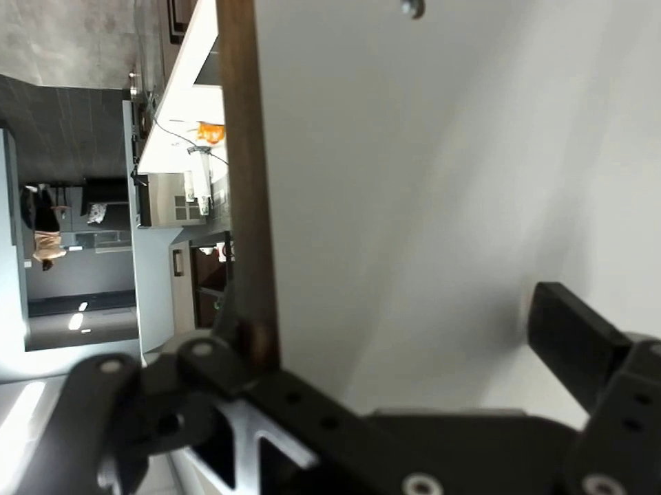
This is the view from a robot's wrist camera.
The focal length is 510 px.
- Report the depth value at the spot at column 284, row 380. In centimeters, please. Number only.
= 9.5
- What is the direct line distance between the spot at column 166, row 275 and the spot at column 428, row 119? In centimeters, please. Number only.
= 450.7
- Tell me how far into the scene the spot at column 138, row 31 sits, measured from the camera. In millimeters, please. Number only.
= 3341
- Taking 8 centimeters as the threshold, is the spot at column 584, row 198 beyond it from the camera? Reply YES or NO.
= YES
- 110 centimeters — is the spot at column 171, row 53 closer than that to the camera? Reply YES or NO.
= NO
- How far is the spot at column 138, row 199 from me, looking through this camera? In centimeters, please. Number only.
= 434.3
